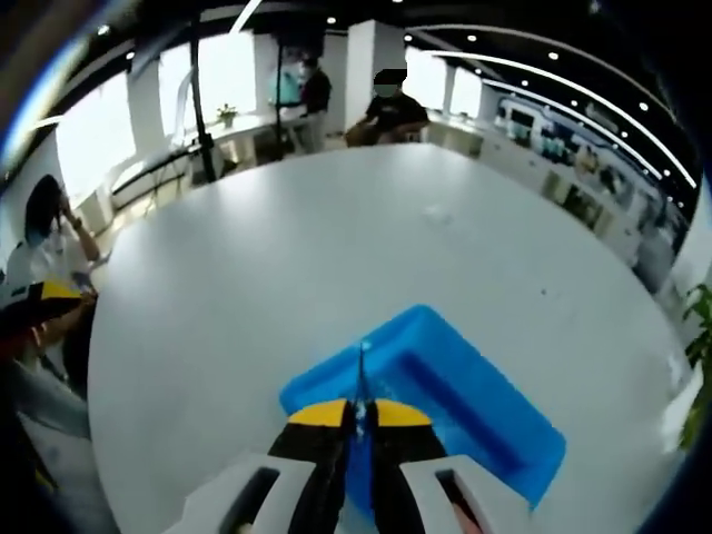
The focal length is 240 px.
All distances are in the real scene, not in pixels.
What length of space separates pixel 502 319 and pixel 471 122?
504.3 centimetres

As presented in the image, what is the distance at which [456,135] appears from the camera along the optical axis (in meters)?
2.542

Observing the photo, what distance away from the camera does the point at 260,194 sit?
434 millimetres

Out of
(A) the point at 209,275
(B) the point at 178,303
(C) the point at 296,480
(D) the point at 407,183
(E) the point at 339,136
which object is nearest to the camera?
(C) the point at 296,480

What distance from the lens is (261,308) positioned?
23.3cm

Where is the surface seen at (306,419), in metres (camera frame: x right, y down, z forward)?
(-0.020, 0.052, 0.078)

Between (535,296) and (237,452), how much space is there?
382mm

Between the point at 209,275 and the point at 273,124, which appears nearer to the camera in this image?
the point at 209,275

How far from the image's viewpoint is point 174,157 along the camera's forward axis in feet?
1.468

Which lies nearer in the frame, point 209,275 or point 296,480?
point 296,480

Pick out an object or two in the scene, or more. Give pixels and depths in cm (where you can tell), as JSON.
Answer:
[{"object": "tweezers", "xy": [362, 366]}, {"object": "blue rectangular plastic container", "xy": [316, 389], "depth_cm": 14.0}]

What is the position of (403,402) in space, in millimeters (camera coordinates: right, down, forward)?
(35, 94, 169)

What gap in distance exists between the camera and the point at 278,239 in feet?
1.045

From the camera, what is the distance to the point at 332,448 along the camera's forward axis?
0.061 metres

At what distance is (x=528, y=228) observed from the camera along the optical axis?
40.3cm

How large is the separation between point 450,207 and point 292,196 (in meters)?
0.307

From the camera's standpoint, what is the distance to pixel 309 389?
135mm

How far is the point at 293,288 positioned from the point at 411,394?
0.164 metres
